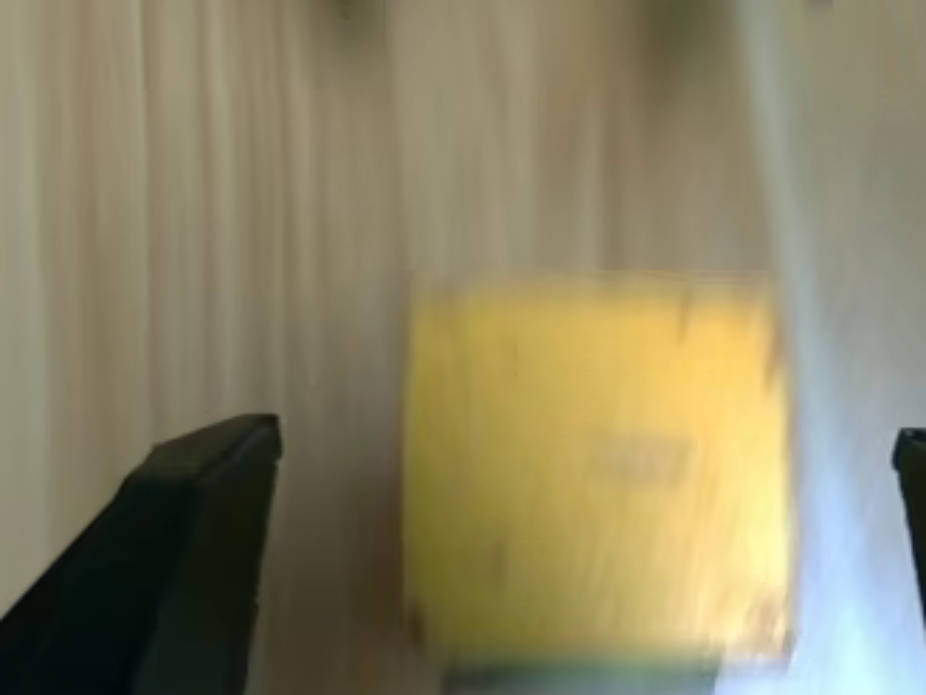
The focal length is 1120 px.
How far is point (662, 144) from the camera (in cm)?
24.8
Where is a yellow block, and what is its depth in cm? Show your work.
Position in the image: (595, 426)
Opposite edges: (406, 472), (789, 472)
Span in pixels = 789 − 406 = 383 px
Physical span ≈ 5.1 cm
Distance = focal length × physical span / span in pixels = 1120 × 5.1 / 383 = 14.9 cm
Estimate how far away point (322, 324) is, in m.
0.24
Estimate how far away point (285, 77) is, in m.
0.25
